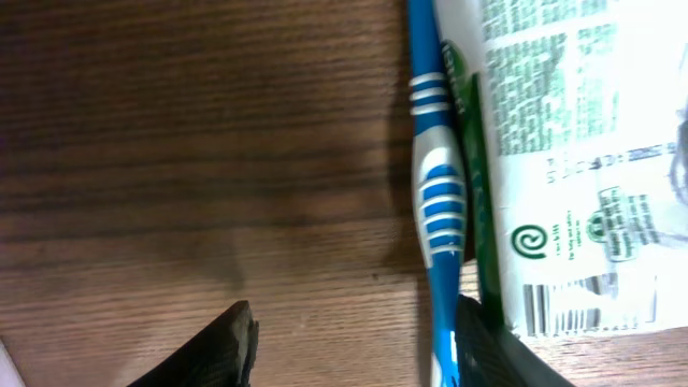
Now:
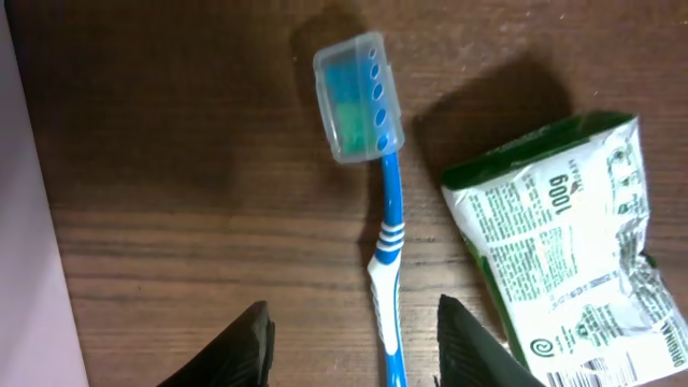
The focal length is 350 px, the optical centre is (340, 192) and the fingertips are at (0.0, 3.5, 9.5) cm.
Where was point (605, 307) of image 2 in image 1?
[641, 198]
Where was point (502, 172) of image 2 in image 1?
out of view
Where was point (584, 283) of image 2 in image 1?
[619, 151]
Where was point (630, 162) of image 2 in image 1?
out of view
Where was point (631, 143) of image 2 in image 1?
out of view
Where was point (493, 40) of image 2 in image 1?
out of view
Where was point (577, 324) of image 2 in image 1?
[593, 214]
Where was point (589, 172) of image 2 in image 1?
out of view
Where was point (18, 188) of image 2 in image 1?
out of view
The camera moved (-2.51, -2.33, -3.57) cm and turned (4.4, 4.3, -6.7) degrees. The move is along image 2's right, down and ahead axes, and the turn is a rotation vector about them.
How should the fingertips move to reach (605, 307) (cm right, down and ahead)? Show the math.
Same point in image 1: (641, 198)
Lens distortion: small
Corrected for the turn = (641, 198) rotated by (-4.4, -4.3, 6.7) degrees = (596, 256)
Parallax in y = 256 − 307 = -51 px
Pixels from centre = 256 − 192 = 64 px
Depth = (focal length × move down − pixels from centre × move ahead) ÷ parallax = (350 × (-2.33) − 64 × (-3.57)) ÷ (-51) = (-815.5 − (-228.48)) ÷ (-51) = -587.02 ÷ (-51) = 11.5 cm
Right of the camera ≈ 8.8 cm
Down from the camera ≈ 3.9 cm
Offset = (right, down, depth) − fingertips = (8.8, 3.9, 11.5) − (0.0, 3.5, 9.5) = (8.8, 0.4, 2.0) cm
Is that point where the fingertips would close? no
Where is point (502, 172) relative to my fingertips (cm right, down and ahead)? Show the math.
Same point in image 1: out of view, so can't triangulate
Depth by eye ≈ 10.1 cm
Right of the camera = (x − centre x) × depth ÷ focal length = (502 − 340) × 10.1 ÷ 350 = 4.7 cm
Down from the camera = (y − centre y) × depth ÷ focal length = (172 − 192) × 10.1 ÷ 350 = -0.6 cm
Offset = (right, down, depth) − fingertips = (4.7, -0.6, 10.1) − (0.0, 3.5, 9.5) = (4.7, -4.1, 0.6) cm
Is that point where the fingertips would close? no
